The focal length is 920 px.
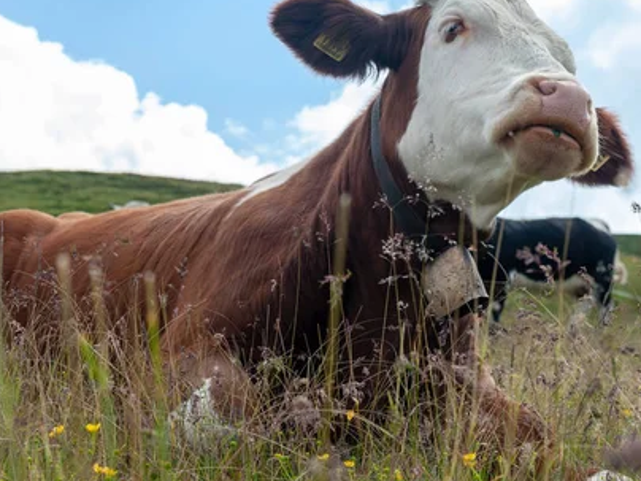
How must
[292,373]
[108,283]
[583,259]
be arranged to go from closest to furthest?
[292,373], [108,283], [583,259]

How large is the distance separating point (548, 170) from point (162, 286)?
206 cm

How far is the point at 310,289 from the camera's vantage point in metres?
3.73

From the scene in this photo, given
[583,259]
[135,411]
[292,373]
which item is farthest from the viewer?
[583,259]

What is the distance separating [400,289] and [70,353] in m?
1.50

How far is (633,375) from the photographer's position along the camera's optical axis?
4334mm

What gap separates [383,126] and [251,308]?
95 centimetres

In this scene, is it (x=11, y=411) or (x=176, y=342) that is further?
(x=176, y=342)

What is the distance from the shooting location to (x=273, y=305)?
375 centimetres

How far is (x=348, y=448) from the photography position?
3.43 m

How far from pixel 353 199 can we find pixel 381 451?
1035 mm

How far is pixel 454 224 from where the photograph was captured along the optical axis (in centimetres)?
370

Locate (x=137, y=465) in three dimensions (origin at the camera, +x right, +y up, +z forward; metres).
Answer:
(-0.60, -0.74, 3.03)

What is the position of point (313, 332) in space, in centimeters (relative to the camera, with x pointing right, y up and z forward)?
(-3, -38, 380)

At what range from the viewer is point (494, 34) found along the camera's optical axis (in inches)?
146

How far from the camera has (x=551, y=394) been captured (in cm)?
389

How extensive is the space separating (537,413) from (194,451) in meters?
1.26

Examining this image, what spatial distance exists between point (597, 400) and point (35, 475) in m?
1.97

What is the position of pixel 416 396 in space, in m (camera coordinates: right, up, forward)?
(0.37, -0.59, 3.50)

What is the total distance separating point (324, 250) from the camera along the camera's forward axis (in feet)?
12.3

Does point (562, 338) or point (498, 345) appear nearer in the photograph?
point (562, 338)

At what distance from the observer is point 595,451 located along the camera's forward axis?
11.3ft

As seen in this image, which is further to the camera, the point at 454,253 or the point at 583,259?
the point at 583,259
